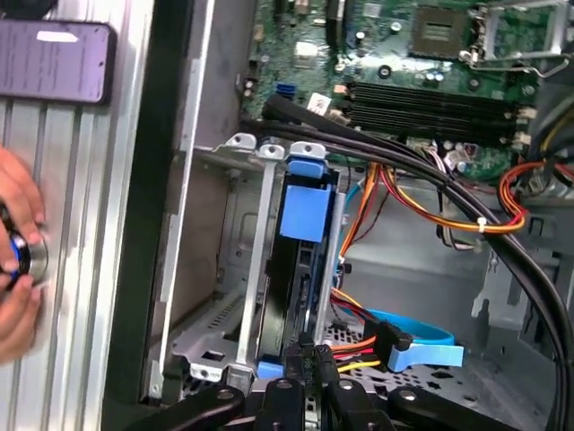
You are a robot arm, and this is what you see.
how much farther is the spot at (112,133) compared to the disk at (296,270)
Give it in centimeters. Roughly is fine. Spell it out.

seventeen centimetres

How far away from the viewer does the spot at (529,30) sit (centimeters)? Roughly is fine. Spell it out.

twenty-nine centimetres

The spot at (186,104) and the spot at (48,145): which is further from the camera?

the spot at (48,145)

Distance of the spot at (349,165) from the lens (centimeters)? Roughly is fine. Spell it out.

thirty-two centimetres

Is the distance from the camera to the spot at (265,123) greater than the distance to the spot at (61,230)?

no

From the spot at (349,165), how far is the disk at (296,270) (centimeters)? Roughly is fine. Spell it out.

sixteen centimetres

Give me the direct distance from the spot at (265,123) to the spot at (529,30). Give it in centimeters. Roughly is fine. Spell it out.

twenty-three centimetres

